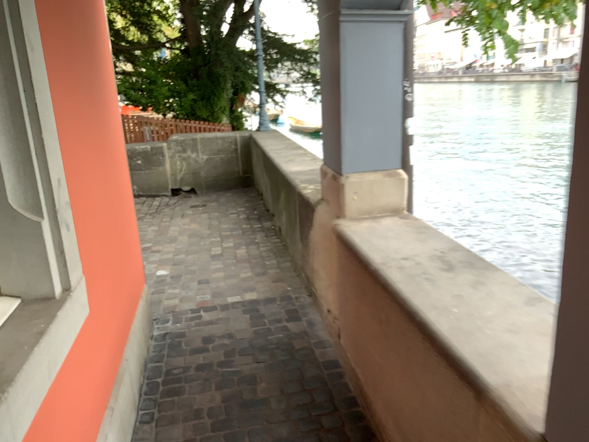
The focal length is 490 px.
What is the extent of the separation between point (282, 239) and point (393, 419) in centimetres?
254

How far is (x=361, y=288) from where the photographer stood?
190 centimetres

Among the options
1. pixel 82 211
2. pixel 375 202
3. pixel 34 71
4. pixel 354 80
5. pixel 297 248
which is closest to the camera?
pixel 34 71

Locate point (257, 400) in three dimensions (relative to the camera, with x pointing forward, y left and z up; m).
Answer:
(2.20, 0.14, -0.80)

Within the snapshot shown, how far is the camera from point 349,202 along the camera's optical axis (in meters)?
2.50

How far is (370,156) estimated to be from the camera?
248 centimetres

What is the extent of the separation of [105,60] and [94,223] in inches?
37.2

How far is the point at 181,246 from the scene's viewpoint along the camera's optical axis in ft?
14.7

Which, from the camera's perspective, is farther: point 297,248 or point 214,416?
point 297,248

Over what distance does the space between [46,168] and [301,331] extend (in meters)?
1.73

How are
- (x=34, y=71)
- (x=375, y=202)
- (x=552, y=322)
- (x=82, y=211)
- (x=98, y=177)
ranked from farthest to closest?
1. (x=375, y=202)
2. (x=98, y=177)
3. (x=82, y=211)
4. (x=34, y=71)
5. (x=552, y=322)

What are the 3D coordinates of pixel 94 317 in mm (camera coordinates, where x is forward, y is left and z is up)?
(1743, 689, -340)

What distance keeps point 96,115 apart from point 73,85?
0.28 m

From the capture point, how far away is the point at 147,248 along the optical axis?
4.46 m

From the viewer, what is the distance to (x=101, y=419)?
1.72 metres

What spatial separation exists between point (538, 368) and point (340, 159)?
5.05 ft

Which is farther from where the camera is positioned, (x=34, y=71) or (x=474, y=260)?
(x=474, y=260)

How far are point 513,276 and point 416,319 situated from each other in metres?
0.50

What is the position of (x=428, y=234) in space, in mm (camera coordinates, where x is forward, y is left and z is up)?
(2156, -604, -59)

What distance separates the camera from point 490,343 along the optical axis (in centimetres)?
127

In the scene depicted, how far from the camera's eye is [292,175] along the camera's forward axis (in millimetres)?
3656

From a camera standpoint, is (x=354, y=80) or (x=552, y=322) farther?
(x=354, y=80)

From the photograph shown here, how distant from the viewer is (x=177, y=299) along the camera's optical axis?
3311 millimetres
